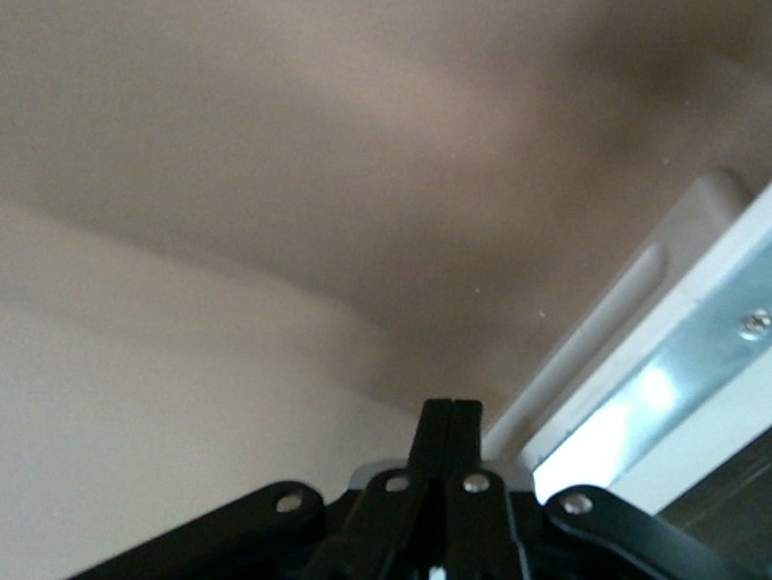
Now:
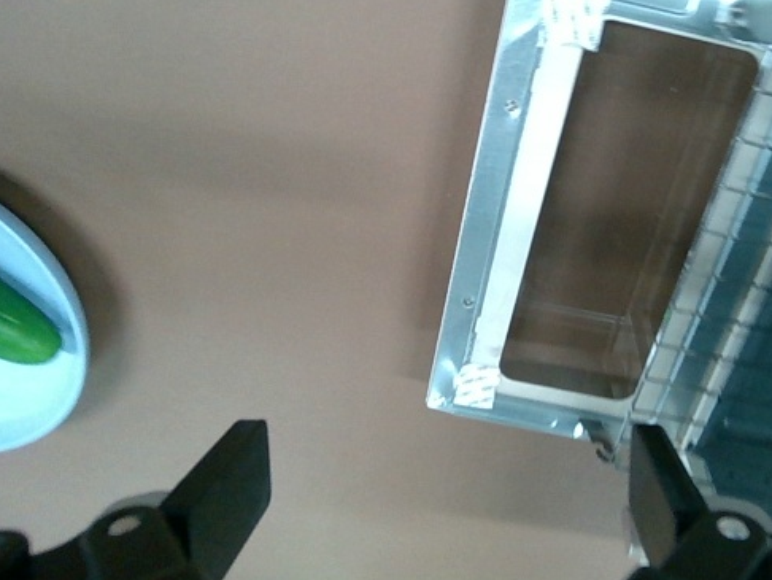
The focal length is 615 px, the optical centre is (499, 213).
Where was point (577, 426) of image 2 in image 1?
out of view
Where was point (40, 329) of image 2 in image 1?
out of view
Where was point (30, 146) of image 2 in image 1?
out of view
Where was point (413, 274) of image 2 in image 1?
[379, 388]
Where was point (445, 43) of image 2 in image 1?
[591, 13]
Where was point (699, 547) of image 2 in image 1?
on the gripper
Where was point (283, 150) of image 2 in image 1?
[169, 128]
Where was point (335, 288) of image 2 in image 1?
[233, 374]
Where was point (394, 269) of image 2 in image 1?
[347, 374]
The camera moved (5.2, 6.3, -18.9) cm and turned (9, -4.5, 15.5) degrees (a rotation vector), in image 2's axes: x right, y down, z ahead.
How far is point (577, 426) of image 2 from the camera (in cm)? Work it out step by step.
In image 1: out of view, so can't triangulate
Estimated depth ≈ 39.2 cm
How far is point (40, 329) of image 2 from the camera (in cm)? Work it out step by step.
In image 1: out of view, so can't triangulate
Estimated depth ≈ 38.5 cm
